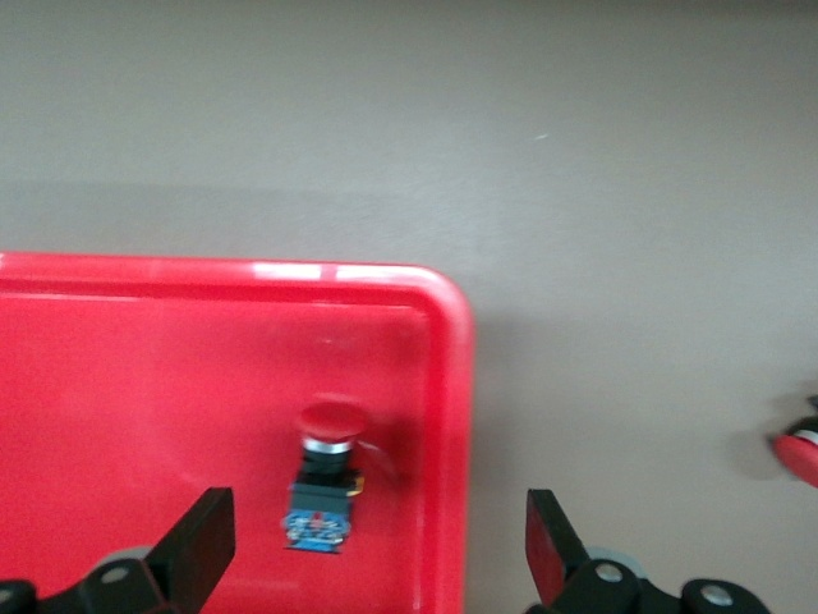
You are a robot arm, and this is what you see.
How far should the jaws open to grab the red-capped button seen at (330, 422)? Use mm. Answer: 40 mm
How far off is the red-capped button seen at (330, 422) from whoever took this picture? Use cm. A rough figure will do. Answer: 29 cm
